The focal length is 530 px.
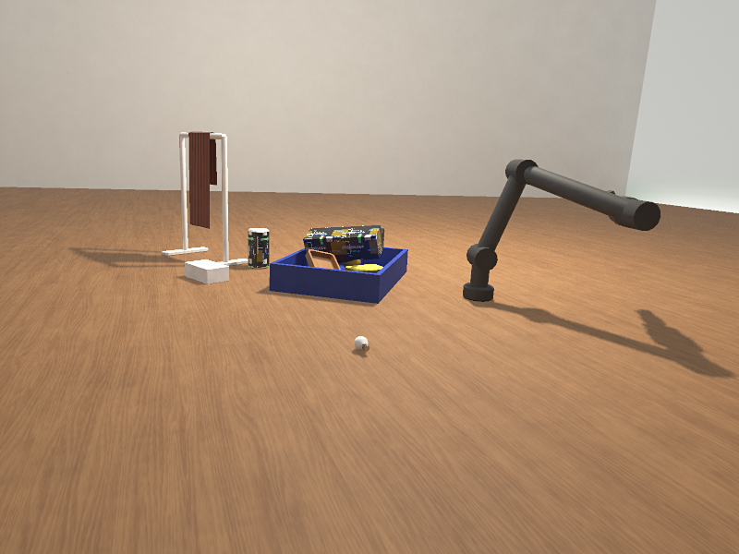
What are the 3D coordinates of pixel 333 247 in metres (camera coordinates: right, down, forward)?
(-0.103, -0.085, 1.530)

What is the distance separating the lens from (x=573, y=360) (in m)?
1.022

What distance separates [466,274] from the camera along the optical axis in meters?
1.723

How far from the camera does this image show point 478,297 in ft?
4.597

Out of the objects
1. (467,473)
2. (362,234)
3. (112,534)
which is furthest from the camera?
(362,234)

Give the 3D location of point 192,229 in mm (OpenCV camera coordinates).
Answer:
(-790, -212, 2351)

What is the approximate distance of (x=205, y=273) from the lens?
4.724ft

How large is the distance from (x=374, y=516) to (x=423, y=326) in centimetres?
65.1

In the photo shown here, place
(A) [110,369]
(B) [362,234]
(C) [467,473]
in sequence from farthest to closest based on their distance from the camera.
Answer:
1. (B) [362,234]
2. (A) [110,369]
3. (C) [467,473]

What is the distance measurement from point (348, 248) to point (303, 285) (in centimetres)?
20.8

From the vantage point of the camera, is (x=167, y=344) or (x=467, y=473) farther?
(x=167, y=344)

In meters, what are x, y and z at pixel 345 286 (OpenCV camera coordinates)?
(-0.063, 0.025, 1.352)

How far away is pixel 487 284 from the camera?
142.0cm

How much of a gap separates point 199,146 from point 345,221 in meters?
1.292

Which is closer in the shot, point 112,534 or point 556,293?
point 112,534

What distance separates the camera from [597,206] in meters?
1.197

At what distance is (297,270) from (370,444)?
0.747m

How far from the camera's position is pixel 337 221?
2.873m

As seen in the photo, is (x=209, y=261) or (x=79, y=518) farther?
(x=209, y=261)

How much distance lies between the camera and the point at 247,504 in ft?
1.851

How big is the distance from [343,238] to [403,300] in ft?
0.883

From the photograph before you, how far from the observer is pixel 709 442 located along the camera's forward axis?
0.740m

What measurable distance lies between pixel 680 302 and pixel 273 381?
1231mm
